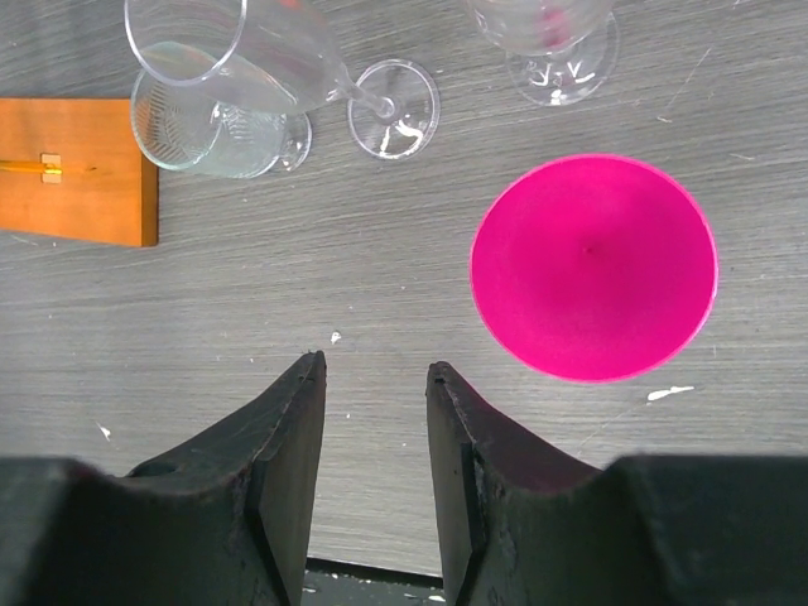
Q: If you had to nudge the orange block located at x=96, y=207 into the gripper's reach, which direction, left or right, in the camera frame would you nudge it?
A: Right.
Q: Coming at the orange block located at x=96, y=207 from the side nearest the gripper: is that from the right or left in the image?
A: Right.
